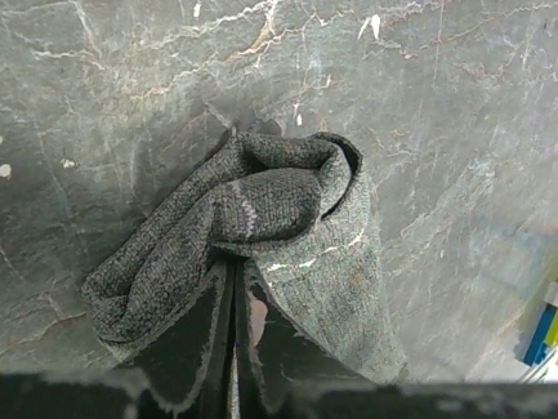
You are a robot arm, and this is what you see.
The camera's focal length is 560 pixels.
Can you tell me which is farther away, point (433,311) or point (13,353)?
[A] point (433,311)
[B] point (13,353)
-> [A] point (433,311)
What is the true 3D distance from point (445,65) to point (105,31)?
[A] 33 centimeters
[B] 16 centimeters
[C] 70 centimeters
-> [B] 16 centimeters
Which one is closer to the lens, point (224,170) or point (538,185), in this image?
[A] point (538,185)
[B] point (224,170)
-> [B] point (224,170)
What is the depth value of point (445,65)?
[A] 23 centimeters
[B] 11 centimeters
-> [A] 23 centimeters
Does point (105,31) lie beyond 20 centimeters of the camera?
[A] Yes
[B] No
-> [B] No
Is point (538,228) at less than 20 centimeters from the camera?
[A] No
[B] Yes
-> [A] No
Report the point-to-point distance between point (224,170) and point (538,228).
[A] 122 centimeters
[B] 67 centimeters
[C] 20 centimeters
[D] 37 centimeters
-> [D] 37 centimeters
